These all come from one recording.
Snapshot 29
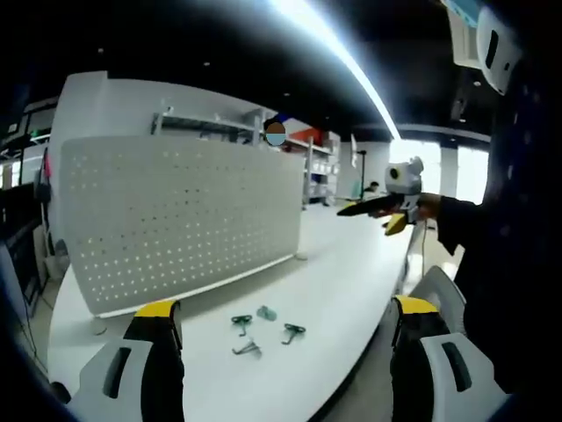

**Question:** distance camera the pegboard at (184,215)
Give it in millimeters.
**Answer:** ~365mm

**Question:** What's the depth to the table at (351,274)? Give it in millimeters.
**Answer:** ~555mm

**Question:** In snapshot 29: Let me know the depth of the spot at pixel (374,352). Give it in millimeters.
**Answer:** ~243mm

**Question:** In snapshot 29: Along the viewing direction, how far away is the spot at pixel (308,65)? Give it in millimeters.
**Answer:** ~2090mm

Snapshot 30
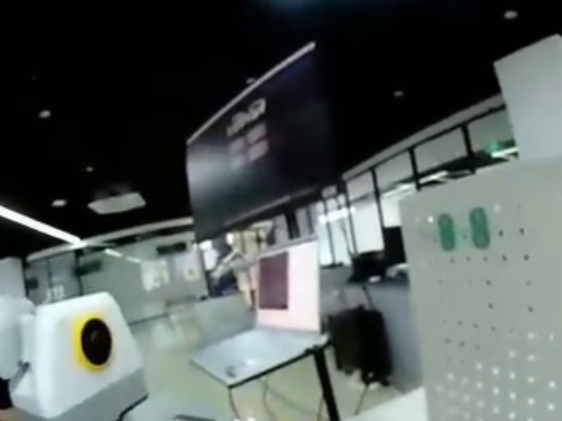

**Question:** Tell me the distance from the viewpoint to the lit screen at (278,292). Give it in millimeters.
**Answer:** ~901mm

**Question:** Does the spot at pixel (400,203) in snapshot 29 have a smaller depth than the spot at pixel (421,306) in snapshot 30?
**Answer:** yes

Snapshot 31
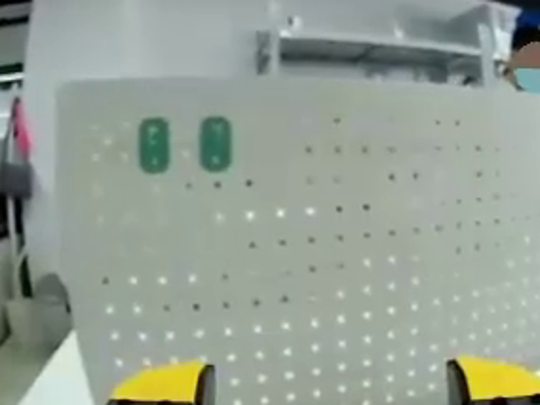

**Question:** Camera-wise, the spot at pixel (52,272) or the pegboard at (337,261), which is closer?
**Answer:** the pegboard at (337,261)

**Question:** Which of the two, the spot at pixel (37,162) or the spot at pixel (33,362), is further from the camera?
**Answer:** the spot at pixel (37,162)

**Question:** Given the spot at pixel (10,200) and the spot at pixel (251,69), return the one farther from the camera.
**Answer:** the spot at pixel (251,69)

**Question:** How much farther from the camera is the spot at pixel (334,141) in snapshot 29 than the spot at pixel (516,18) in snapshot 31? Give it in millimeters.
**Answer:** 1952mm

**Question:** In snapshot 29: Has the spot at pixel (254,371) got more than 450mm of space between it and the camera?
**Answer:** no

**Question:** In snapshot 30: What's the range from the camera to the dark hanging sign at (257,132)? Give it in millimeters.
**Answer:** ~799mm

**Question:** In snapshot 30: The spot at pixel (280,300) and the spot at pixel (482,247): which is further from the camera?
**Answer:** the spot at pixel (280,300)

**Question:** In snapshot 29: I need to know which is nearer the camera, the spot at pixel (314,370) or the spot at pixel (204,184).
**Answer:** the spot at pixel (314,370)

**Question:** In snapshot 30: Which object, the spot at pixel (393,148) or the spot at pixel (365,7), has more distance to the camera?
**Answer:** the spot at pixel (393,148)

